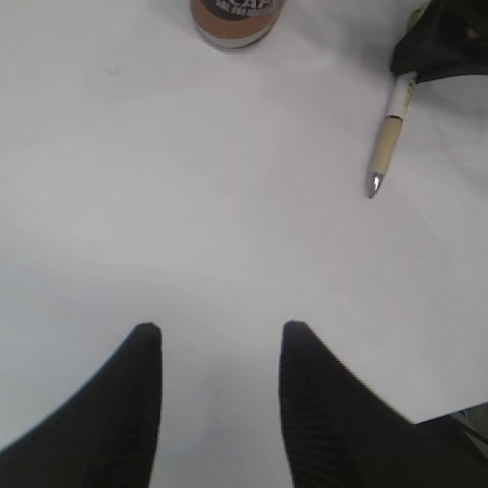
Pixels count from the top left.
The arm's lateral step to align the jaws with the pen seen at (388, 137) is 11.0 centimetres to the right.
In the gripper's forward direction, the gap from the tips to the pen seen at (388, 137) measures 22.3 centimetres.
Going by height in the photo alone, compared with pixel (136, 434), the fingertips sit higher.
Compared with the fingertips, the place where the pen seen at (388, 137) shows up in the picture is higher.
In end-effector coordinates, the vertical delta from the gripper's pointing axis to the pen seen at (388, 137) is 1.0 centimetres up.
